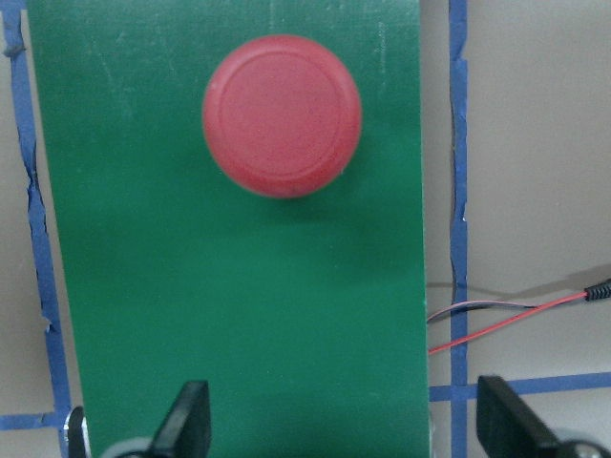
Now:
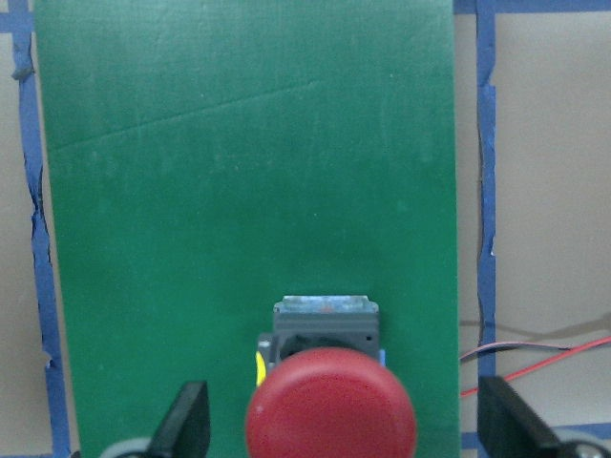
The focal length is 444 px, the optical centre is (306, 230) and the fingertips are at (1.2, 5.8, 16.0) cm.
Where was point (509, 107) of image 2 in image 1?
[481, 80]
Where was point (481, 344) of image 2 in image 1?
[453, 303]
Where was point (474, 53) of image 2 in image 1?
[446, 29]
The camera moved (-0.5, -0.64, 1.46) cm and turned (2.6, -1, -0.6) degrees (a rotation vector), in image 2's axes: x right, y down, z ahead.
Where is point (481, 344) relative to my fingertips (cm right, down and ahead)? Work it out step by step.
Match in image 1: (453, 303)
Lens distortion: small
Without the rotation = (453, 303) rotated by (-2.6, 1, 0.6) degrees = (462, 326)
Disparity in x = 462 − 481 = -19 px
Pixels from centre = 462 − 306 = 156 px
Depth = (focal length × move right − pixels from centre × move ahead) ÷ disparity = (444 × (-0.5) − 156 × 1.46) ÷ (-19) = (-222 − 227.76) ÷ (-19) = -449.76 ÷ (-19) = 23.7 cm
Right of the camera = (x − centre x) × depth ÷ focal length = (481 − 306) × 23.7 ÷ 444 = 9.3 cm
Down from the camera = (y − centre y) × depth ÷ focal length = (344 − 230) × 23.7 ÷ 444 = 6.1 cm
Offset = (right, down, depth) − fingertips = (9.3, 6.1, 23.7) − (1.2, 5.8, 16.0) = (8.1, 0.3, 7.7) cm
Between the fingers? no
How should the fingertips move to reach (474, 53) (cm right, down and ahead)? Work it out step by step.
Match in image 1: (446, 29)
Lens distortion: small
Without the rotation = (446, 29) rotated by (-2.6, 1, 0.6) degrees = (454, 53)
Disparity in x = 454 − 474 = -20 px
Pixels from centre = 454 − 306 = 148 px
Depth = (focal length × move right − pixels from centre × move ahead) ÷ disparity = (444 × (-0.5) − 148 × 1.46) ÷ (-20) = (-222 − 216.08) ÷ (-20) = -438.08 ÷ (-20) = 21.9 cm
Right of the camera = (x − centre x) × depth ÷ focal length = (474 − 306) × 21.9 ÷ 444 = 8.3 cm
Down from the camera = (y − centre y) × depth ÷ focal length = (53 − 230) × 21.9 ÷ 444 = -8.7 cm
Offset = (right, down, depth) − fingertips = (8.3, -8.7, 21.9) − (1.2, 5.8, 16.0) = (7.1, -14.5, 5.9) cm
Between the fingers? no
